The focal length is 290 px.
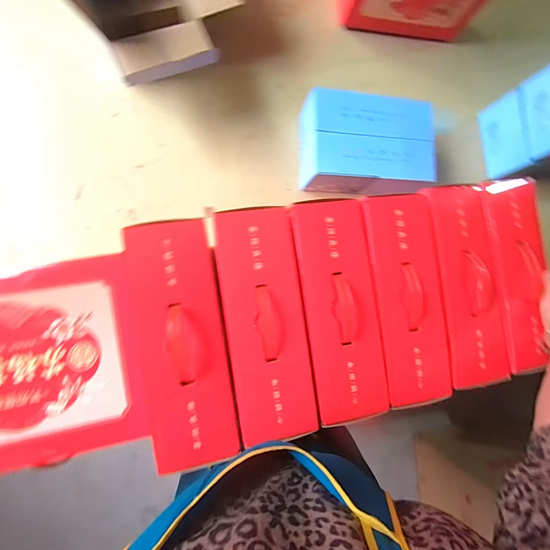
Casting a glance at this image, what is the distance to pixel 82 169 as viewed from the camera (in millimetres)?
632

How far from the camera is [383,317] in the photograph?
45.1 centimetres

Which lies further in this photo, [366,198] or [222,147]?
[222,147]

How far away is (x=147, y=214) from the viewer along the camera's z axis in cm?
67.0

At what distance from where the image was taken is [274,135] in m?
0.71

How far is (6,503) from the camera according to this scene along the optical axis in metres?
1.15

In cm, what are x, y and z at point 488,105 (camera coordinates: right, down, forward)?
(60.9, -48.3, 81.7)

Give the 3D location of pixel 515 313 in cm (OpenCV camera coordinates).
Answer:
(41.8, 6.7, 49.9)

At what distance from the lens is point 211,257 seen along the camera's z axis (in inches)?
16.17

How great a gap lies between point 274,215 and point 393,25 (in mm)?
740

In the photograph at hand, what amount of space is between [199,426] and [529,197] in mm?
668

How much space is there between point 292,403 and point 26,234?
63.9cm

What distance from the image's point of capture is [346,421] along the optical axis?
17.09 inches

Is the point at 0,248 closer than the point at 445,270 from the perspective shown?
No

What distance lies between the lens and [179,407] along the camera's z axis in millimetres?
387

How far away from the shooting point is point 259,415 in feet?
1.34

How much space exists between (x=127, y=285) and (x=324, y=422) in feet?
1.15

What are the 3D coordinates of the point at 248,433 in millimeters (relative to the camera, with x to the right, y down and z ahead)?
(-38, 223, 405)

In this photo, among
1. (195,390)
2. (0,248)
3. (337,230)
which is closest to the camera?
(195,390)

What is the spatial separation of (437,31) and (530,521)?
1.06 m

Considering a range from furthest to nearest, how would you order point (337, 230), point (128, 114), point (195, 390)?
point (128, 114), point (337, 230), point (195, 390)

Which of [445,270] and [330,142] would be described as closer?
[445,270]

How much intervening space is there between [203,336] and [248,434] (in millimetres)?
152
